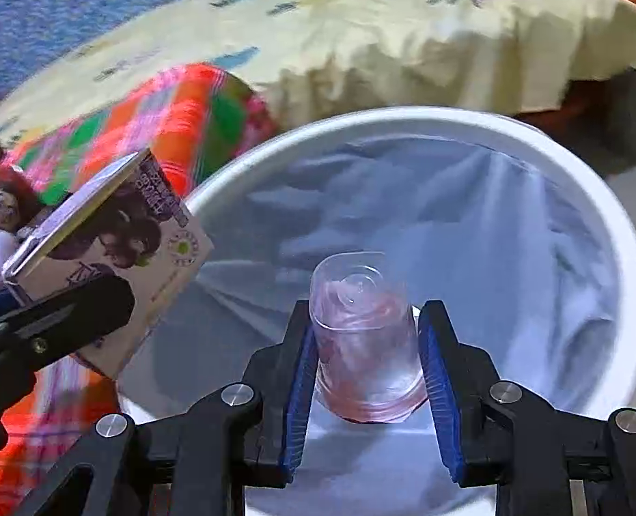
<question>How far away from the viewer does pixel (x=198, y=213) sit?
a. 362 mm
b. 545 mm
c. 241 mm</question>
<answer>c</answer>
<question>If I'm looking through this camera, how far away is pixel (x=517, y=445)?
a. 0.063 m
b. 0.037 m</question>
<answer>a</answer>
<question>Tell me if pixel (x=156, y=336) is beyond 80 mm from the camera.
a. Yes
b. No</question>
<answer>a</answer>
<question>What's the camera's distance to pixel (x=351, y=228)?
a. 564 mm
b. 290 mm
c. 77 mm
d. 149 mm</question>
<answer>b</answer>
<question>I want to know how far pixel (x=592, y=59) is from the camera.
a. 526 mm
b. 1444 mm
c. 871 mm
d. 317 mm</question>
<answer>a</answer>
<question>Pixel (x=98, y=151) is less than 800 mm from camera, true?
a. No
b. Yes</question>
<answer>b</answer>
